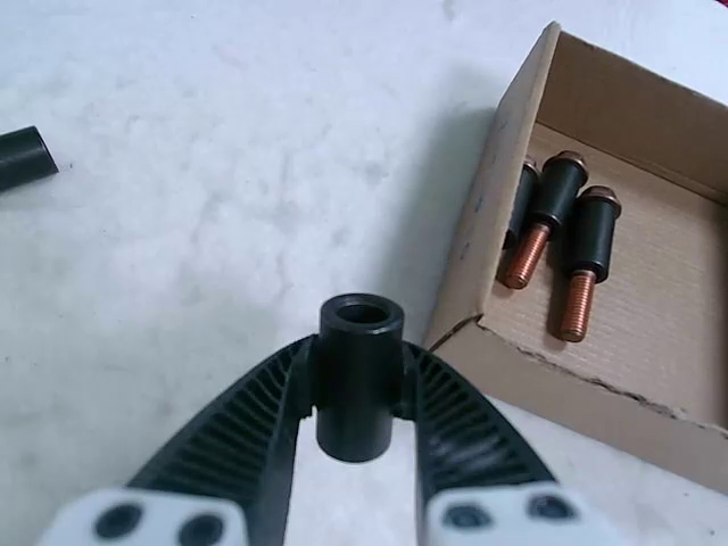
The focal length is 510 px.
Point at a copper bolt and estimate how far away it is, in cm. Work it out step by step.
Pixel: (521, 267)
Opposite edges: (511, 288), (543, 224)
Apparent size = sqrt((543 - 511)^2 + (288 - 224)^2) = 72 px
Actual size: about 3.1 cm
Depth = focal length * actual size / apparent size = 510 * 3.1 / 72 = 22.0 cm
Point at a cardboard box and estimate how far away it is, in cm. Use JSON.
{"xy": [572, 80], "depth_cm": 23.3}
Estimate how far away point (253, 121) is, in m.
0.224
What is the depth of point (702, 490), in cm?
19.1
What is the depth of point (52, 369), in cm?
16.3
